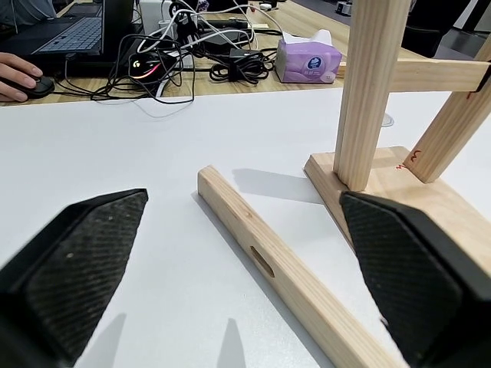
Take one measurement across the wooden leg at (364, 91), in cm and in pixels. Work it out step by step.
Real size ≈ 3.7 cm
Endpoints: (344, 88), (387, 96)
Size in pixels = √((387 − 344)² + (96 − 88)²) = 44 px
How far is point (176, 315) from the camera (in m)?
0.181
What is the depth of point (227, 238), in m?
0.231
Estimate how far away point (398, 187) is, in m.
0.264
